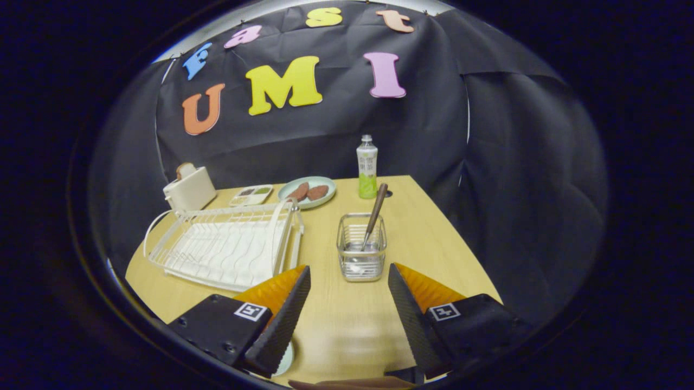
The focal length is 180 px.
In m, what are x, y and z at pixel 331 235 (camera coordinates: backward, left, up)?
(-0.394, 0.047, -0.094)

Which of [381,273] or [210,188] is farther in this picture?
[210,188]

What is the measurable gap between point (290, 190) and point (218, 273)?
418 mm

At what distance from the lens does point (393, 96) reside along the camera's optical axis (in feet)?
2.00

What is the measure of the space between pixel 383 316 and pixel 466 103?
100.4 cm

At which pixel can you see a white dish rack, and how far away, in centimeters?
(227, 244), 34.2 centimeters

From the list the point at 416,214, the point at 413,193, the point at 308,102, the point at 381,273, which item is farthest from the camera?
the point at 308,102

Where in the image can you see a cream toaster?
(190,188)

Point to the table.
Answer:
(434, 244)

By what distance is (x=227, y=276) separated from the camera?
0.818 ft

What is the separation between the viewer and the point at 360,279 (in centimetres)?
26.6

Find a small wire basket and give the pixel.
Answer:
[361,246]

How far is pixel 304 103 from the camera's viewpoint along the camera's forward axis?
2.017ft

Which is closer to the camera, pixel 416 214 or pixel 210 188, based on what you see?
pixel 416 214

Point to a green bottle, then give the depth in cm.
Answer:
(367, 167), 47.9 cm

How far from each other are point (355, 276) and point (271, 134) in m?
0.72

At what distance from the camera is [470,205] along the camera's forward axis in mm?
737

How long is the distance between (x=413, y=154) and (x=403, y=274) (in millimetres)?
749

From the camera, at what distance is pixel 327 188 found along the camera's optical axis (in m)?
0.58

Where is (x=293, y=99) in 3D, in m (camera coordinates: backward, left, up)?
(-0.599, 0.250, 0.491)

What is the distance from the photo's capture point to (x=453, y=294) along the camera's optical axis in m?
0.08

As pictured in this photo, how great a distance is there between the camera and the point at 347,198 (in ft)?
1.79

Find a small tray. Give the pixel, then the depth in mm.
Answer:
[251,195], 586 mm
